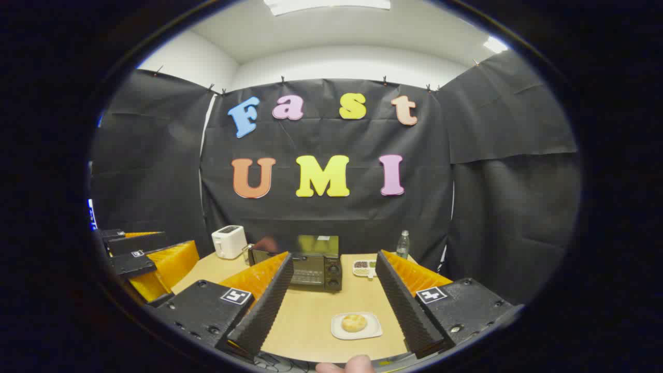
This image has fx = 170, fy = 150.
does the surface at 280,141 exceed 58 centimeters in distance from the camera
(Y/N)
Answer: Y.
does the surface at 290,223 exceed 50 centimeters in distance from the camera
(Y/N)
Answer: Y.
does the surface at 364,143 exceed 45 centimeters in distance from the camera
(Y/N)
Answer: Y.
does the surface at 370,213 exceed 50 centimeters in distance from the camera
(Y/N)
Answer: Y.
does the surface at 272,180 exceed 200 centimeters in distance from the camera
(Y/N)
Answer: N.
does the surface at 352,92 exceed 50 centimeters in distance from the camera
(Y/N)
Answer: Y.
